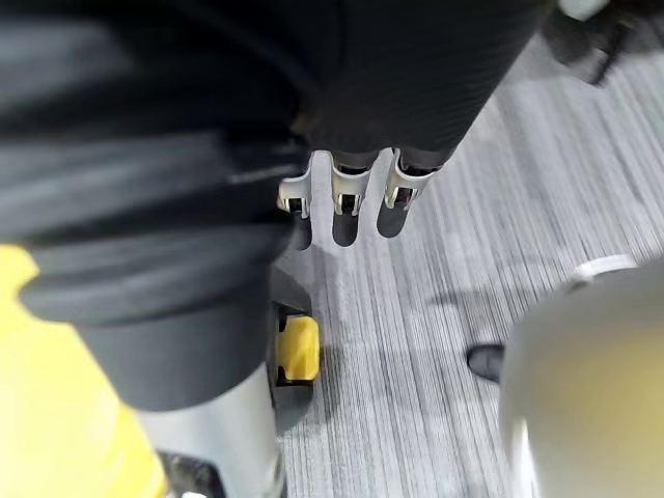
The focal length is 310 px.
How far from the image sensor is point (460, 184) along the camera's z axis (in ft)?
2.079

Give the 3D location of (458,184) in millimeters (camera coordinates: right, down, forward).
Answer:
(274, -156, 635)

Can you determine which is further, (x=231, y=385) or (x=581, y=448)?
(x=581, y=448)

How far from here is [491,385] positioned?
0.528 metres

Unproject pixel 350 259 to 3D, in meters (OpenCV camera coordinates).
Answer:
(0.060, -0.004, 0.672)

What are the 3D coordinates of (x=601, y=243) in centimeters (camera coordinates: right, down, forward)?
(47.0, -3.1, 52.7)

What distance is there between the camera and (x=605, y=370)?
8.5 cm

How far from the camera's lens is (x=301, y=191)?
136 mm

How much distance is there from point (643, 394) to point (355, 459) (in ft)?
1.948

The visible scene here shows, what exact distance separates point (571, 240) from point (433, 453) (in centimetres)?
43.6

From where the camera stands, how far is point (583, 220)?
0.546 meters

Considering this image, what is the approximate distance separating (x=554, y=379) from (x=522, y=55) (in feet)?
2.662

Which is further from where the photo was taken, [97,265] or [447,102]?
[447,102]

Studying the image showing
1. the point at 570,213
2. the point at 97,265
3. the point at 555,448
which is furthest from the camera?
the point at 570,213

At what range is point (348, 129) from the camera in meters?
0.072

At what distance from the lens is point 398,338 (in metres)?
0.597

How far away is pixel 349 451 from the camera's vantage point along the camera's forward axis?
22.81 inches

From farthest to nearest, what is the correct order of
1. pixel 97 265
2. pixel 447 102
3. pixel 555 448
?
pixel 555 448 → pixel 447 102 → pixel 97 265

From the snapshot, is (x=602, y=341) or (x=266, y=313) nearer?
(x=266, y=313)

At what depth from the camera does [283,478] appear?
74mm

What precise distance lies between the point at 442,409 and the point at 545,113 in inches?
23.50

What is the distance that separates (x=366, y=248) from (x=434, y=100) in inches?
23.64

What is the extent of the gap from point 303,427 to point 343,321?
8.73 inches
